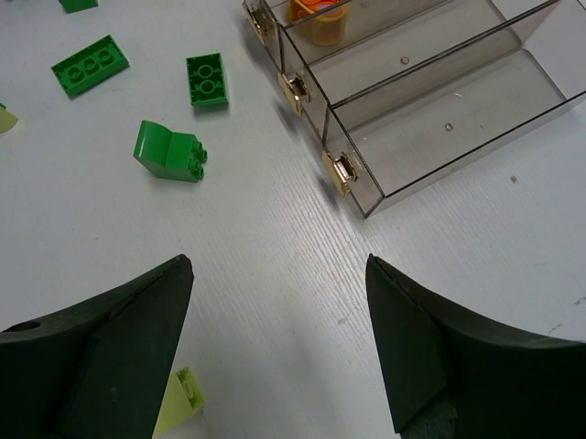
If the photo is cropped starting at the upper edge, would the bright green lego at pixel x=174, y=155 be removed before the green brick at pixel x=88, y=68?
no
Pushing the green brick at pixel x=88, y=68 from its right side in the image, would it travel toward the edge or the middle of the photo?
the edge
